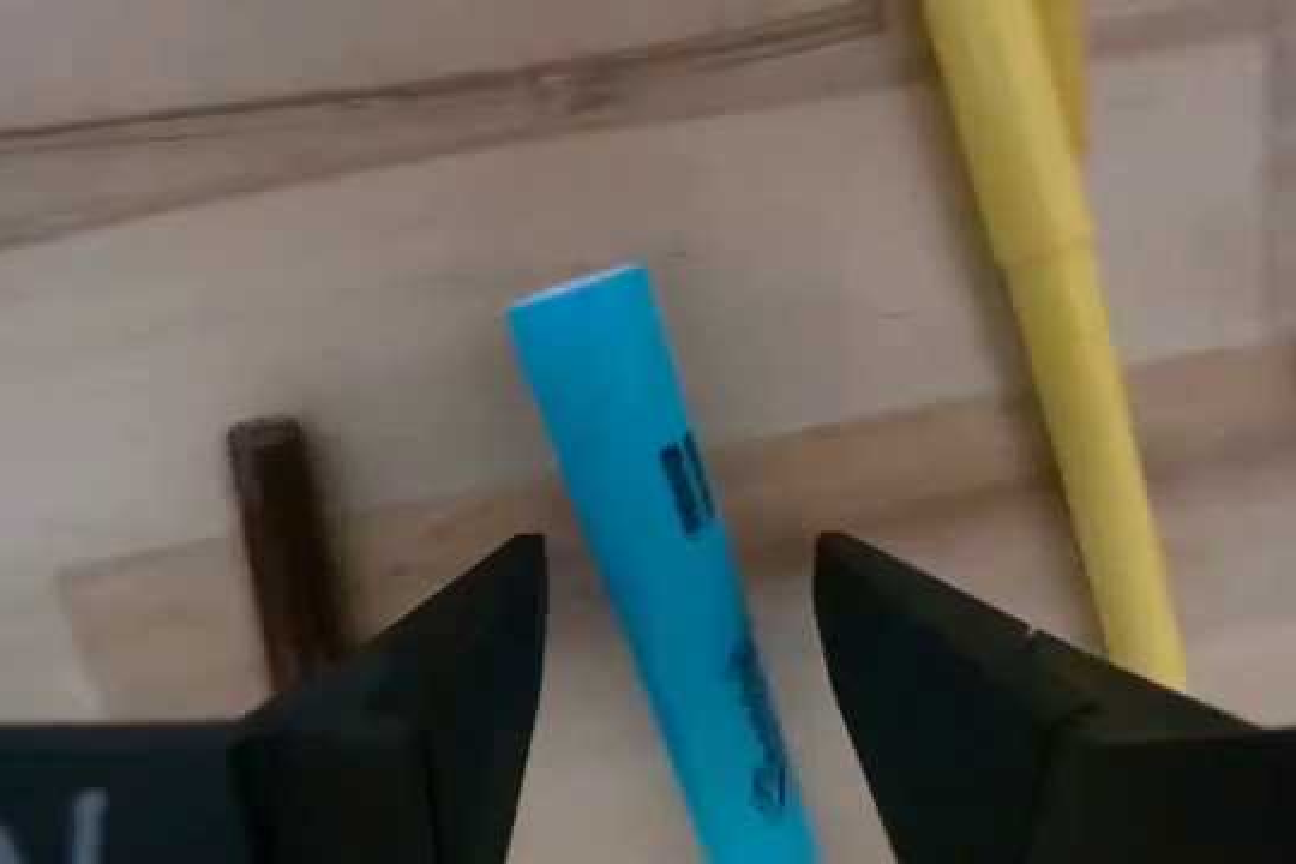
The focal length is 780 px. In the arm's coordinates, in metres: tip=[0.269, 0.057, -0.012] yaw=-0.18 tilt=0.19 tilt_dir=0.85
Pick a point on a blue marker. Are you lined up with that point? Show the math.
Blue marker: pixel (668, 598)
Going straight down, the gripper lands at: (687, 574)
Offset right in the image ≈ -0.005 m
Offset up in the image ≈ 0.003 m
Image right, in the arm's axes = (cos(yaw), sin(yaw)) = (cos(-0.18), sin(-0.18)) = (0.984, -0.179)
Image up, in the arm's axes = (-sin(yaw), cos(yaw)) = (0.179, 0.984)
Move = offset right × image right + offset up × image up = -0.005 × (0.984, -0.179) + 0.003 × (0.179, 0.984) = (-0.004, 0.004) m
Goal = tip + move = (0.269, 0.057) + (-0.004, 0.004) = (0.265, 0.061) m
Length of the move = √((-0.004)² + 0.004²) = 0.006 m
Lined up (within 0.02 m)? 0.006 < 0.02, so yes
